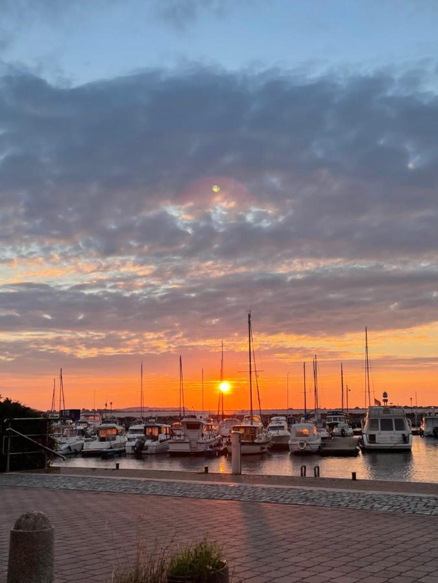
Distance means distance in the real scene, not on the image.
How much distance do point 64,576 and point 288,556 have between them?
9.96ft

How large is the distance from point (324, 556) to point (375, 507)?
4347mm

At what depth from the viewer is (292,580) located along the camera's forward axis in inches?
287

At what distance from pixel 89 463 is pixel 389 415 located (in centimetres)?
2624

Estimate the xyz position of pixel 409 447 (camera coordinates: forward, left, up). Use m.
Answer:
(50.59, -15.84, -13.01)

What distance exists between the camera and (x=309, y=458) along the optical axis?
5141 centimetres

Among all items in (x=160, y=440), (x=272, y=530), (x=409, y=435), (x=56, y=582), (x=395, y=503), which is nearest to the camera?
(x=56, y=582)

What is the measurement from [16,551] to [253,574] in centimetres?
320

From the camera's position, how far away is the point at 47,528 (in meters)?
5.65

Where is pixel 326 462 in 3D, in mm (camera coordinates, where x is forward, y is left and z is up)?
(47531, -8351, -13386)

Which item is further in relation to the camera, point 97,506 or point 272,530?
point 97,506

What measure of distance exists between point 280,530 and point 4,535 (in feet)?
15.1

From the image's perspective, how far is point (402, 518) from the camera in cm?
1119

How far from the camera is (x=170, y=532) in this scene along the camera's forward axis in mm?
10125

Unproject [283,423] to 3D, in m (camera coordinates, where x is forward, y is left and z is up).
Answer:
(70.00, -7.38, -15.17)

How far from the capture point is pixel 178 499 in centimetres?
1427

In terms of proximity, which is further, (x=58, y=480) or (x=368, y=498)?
(x=58, y=480)

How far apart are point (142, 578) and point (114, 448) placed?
58497 millimetres

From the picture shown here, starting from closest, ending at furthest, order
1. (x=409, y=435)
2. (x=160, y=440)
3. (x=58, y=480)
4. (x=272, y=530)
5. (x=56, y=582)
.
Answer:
(x=56, y=582) → (x=272, y=530) → (x=58, y=480) → (x=409, y=435) → (x=160, y=440)

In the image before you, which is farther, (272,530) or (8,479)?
(8,479)

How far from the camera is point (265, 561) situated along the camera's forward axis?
26.9 ft

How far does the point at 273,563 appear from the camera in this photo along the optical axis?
812cm

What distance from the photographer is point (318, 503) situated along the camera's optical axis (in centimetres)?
1302
